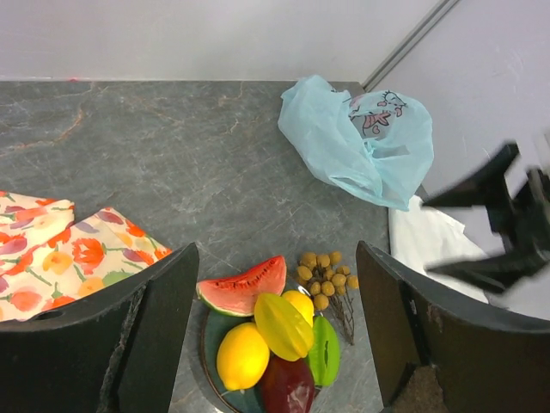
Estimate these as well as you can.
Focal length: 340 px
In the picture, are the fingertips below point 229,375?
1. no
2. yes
1.
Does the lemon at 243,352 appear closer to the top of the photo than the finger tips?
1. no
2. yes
1.
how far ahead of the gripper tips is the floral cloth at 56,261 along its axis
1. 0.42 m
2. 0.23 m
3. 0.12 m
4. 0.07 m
3.
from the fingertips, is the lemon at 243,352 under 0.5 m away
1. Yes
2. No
1.
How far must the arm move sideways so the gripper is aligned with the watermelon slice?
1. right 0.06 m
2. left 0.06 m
2.
